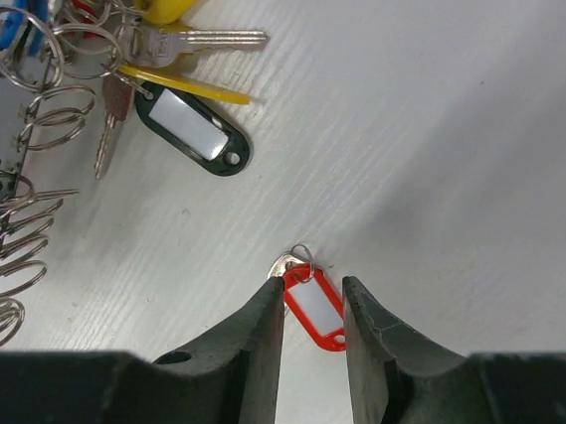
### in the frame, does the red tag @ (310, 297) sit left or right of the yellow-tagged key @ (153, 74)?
right

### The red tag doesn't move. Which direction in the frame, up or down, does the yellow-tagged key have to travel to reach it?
down

